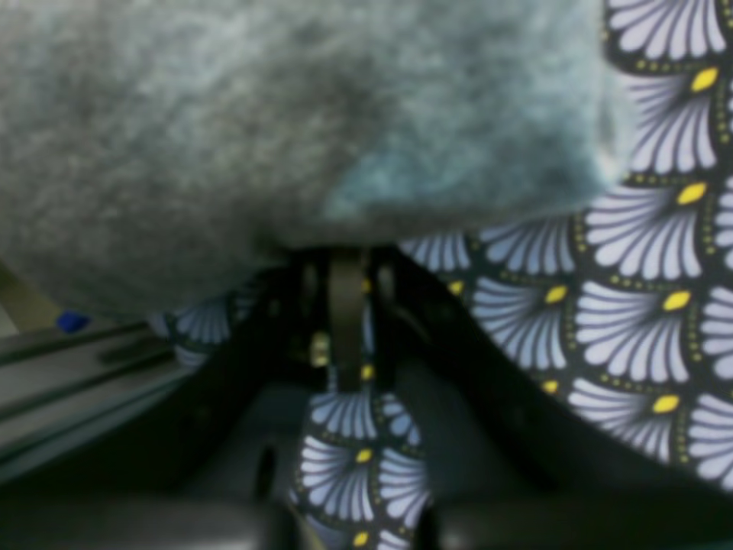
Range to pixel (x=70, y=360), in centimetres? 23.7 cm.
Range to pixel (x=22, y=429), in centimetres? 19.3 cm.
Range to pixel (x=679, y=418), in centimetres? 11.1 cm.
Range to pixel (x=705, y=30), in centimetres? 10.2 cm.
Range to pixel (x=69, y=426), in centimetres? 21.6 cm.
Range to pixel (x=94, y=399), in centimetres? 22.9 cm.
